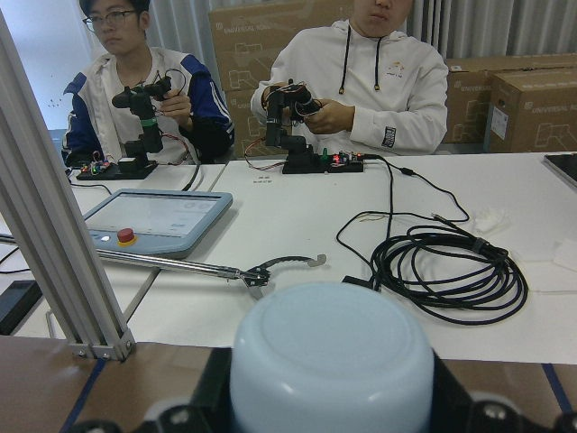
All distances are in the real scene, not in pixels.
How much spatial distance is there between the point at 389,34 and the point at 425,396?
1.298 m

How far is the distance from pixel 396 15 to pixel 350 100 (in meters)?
0.259

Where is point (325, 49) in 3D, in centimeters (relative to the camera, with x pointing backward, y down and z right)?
(-128.5, -51.3, 10.6)

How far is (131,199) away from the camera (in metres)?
0.928

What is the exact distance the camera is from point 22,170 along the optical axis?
352 millimetres

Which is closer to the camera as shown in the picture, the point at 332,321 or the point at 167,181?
the point at 332,321

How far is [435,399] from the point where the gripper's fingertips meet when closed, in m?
0.047

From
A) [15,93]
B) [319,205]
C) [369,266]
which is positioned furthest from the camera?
[319,205]

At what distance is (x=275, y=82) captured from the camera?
137.7cm

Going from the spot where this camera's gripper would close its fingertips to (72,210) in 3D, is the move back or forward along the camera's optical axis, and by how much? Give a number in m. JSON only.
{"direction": "forward", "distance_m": 0.230}

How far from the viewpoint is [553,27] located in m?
2.764

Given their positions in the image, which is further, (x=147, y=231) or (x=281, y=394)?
(x=147, y=231)

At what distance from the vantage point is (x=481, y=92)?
2.608 m

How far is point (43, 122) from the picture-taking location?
35.1cm

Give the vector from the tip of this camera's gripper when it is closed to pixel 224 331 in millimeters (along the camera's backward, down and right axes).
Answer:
(-446, 108, -108)

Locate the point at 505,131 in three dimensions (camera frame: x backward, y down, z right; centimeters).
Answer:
(-240.5, -49.0, 123.4)

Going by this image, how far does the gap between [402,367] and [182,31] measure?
10.973ft

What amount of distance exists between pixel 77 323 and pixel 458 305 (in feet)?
1.609

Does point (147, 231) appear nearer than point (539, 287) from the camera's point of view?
No

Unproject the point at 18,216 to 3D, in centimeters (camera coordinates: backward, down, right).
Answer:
(-38.1, 0.0, -24.8)

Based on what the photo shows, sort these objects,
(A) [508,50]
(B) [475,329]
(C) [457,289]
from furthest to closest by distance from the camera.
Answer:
(A) [508,50] → (C) [457,289] → (B) [475,329]

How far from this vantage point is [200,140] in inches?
53.23

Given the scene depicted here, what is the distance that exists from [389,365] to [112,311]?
1.363 feet

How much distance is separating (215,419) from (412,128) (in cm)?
120.6

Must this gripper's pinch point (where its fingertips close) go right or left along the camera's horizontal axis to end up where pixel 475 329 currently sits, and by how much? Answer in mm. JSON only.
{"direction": "right", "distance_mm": 239}

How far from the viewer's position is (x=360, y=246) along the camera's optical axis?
74.7cm

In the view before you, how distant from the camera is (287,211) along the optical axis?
0.874 meters
